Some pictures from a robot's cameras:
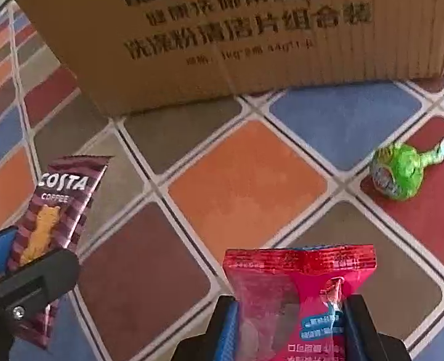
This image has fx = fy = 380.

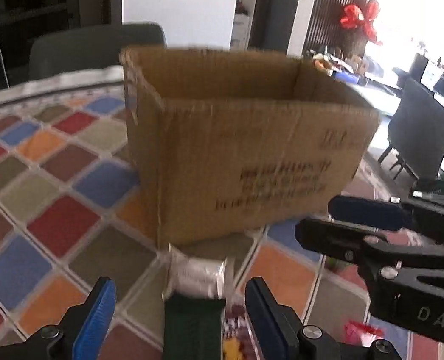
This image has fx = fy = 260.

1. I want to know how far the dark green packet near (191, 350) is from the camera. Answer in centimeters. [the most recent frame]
16.4 cm
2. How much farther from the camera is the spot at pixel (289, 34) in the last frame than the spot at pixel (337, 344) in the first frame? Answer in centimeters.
248.8 cm
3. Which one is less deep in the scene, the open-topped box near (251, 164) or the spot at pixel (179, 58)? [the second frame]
the open-topped box near (251, 164)
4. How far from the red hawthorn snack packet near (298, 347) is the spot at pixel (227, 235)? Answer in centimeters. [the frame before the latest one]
9.1 cm
